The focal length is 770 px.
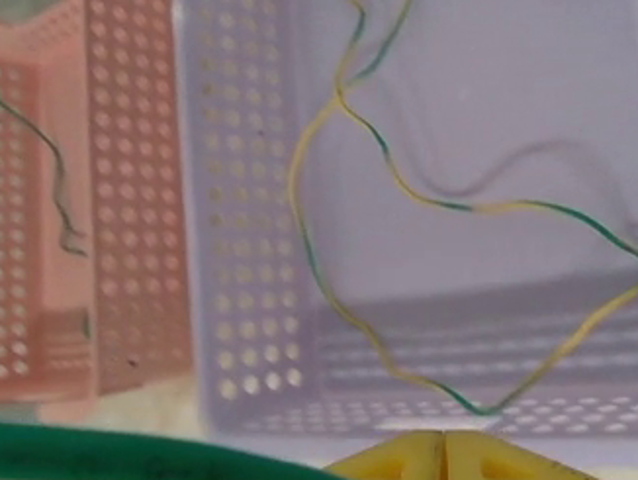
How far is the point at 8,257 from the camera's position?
2.166ft

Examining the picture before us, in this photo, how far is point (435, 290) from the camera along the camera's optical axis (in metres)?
0.407

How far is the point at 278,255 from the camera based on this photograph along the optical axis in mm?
452

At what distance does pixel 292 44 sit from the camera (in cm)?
47.9

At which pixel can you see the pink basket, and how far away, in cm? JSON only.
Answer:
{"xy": [128, 191], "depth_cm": 50.7}

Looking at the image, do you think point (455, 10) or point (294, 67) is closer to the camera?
point (455, 10)

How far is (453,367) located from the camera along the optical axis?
398 millimetres

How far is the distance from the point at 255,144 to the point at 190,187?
0.052m

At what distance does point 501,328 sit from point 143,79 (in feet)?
0.967

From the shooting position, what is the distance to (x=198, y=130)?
1.401 ft

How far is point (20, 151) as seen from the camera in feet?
2.218

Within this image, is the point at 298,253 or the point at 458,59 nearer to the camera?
the point at 458,59

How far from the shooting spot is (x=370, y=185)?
0.437 meters

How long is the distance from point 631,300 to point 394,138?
0.160 m

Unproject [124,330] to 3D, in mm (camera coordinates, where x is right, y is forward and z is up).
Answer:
(-115, 492, -53)

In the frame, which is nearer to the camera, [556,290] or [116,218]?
[556,290]

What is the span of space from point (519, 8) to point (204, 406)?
0.256 meters

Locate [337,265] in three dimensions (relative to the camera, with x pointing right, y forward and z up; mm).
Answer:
(12, 453, -14)

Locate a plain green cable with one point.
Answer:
[167, 467]
